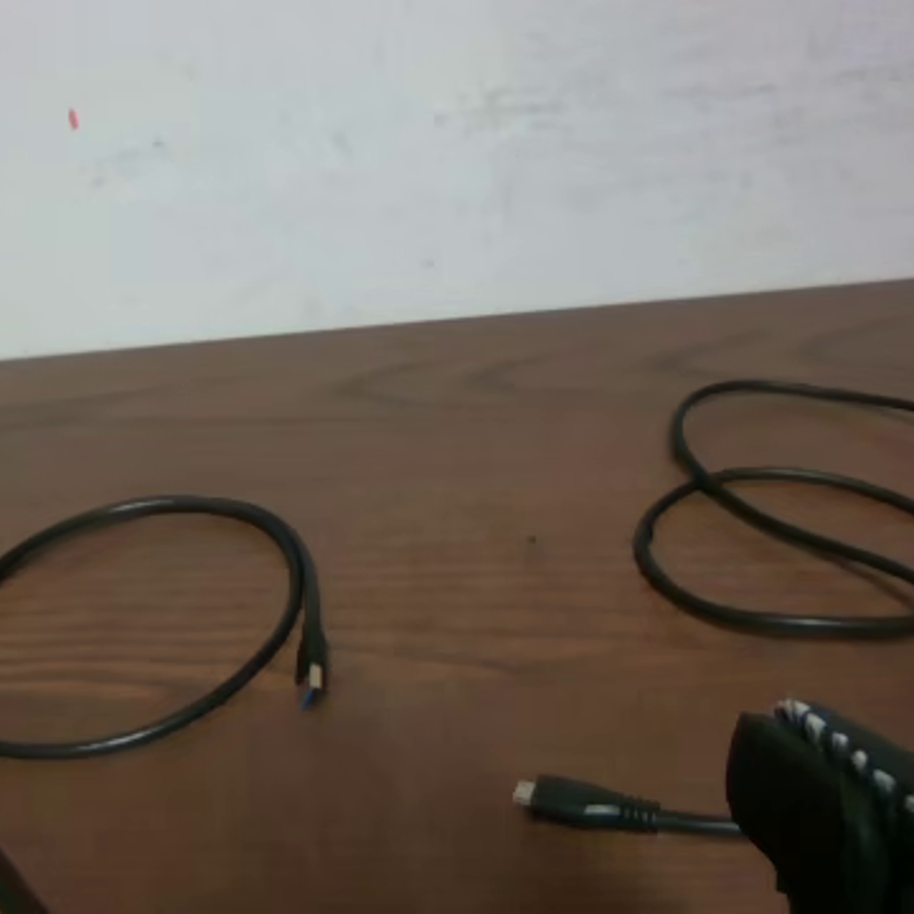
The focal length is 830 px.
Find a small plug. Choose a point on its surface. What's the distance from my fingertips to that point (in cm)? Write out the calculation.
Where the fingertips would meet: at (350, 749), depth ~ 9.5 cm
Small plug: at (564, 801), depth ~ 26.9 cm
Ahead = object depth - fingertip depth = 26.9 - 9.5 = 17.4 cm
Right of the fingertips ~ 6.9 cm
Down from the fingertips ~ 7.9 cm
Total distance = sqrt(ahead**2 + right**2 + down**2) = sqrt(17.4**2 + 6.9**2 + 7.9**2) = 20.3 cm
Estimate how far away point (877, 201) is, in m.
0.573
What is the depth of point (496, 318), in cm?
61.5
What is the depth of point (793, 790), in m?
0.085
